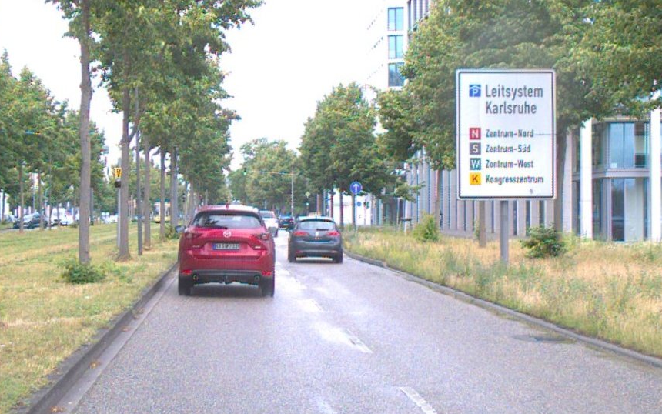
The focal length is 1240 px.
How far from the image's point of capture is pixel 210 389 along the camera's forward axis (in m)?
10.8

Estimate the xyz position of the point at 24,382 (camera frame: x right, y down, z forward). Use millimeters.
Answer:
(-2391, 1301, 9550)

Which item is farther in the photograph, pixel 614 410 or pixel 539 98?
pixel 539 98

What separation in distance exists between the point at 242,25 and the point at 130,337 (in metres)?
20.4

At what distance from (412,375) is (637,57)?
43.8ft

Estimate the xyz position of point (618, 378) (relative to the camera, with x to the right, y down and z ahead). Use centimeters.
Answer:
(281, 160, 1244)

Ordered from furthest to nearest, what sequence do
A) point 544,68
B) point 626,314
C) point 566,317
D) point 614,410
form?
point 544,68, point 566,317, point 626,314, point 614,410

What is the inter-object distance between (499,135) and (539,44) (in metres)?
5.20

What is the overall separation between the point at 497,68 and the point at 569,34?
3.47m

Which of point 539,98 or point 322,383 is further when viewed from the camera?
point 539,98

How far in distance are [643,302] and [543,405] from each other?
9032 millimetres

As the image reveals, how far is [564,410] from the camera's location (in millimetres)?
10123

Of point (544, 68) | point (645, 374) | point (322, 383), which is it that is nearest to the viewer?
point (322, 383)

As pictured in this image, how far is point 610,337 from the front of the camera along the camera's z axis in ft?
52.8

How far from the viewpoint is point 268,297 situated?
22874 mm

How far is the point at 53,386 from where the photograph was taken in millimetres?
9794

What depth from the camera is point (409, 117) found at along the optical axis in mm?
54182

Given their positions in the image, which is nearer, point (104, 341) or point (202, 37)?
point (104, 341)

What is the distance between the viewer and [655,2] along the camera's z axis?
27.4m

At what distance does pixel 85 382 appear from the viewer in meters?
11.0

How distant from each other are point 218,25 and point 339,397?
25.4 metres

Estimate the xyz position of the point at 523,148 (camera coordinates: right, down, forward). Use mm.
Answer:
(4642, -1332, 30390)

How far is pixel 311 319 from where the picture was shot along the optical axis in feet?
60.9
